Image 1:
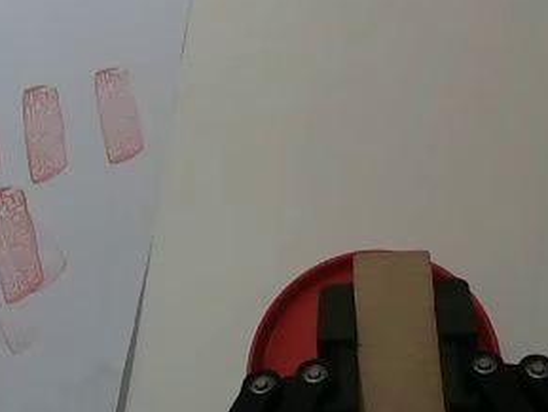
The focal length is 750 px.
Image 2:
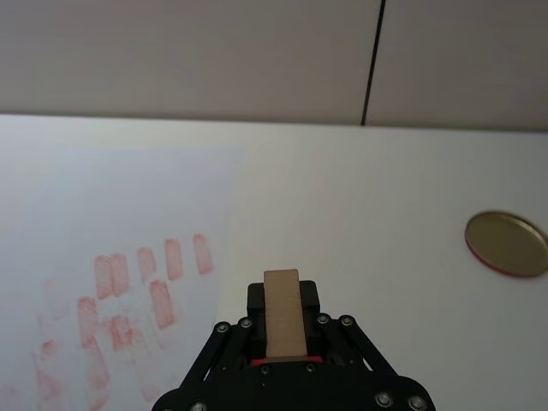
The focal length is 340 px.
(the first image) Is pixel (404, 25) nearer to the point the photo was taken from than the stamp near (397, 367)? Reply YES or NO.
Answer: NO
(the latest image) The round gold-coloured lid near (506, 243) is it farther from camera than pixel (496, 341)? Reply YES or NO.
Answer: YES
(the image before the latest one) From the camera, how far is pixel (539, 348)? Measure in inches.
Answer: It's 8.1 inches away.
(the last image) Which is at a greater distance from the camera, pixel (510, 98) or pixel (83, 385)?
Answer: I think pixel (510, 98).
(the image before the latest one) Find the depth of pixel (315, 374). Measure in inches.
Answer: Pixel (315, 374) sits about 6.2 inches away.
